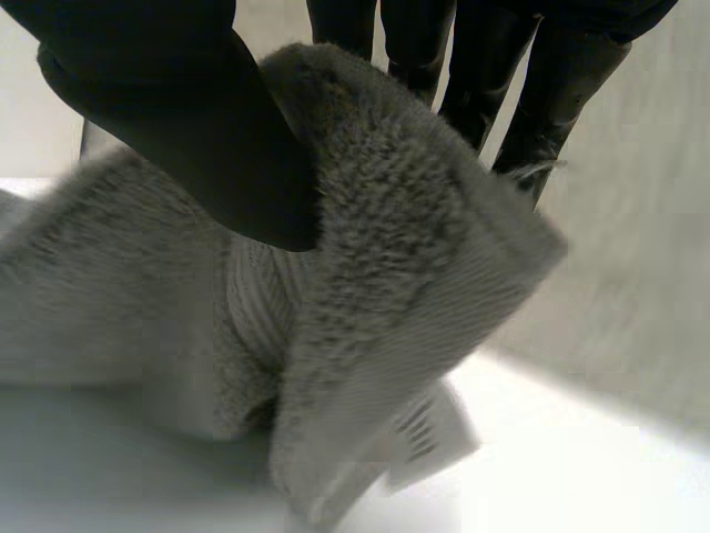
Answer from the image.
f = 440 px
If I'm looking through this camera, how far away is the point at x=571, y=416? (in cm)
I'd estimate 53.8 cm.

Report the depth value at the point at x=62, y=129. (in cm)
82.6 cm from the camera.

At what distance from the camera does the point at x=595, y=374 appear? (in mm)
Looks like 592 mm.

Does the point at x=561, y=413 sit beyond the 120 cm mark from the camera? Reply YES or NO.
NO

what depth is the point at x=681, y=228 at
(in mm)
Depth: 530 mm.

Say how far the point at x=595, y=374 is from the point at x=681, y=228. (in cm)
roughly 21.7 cm

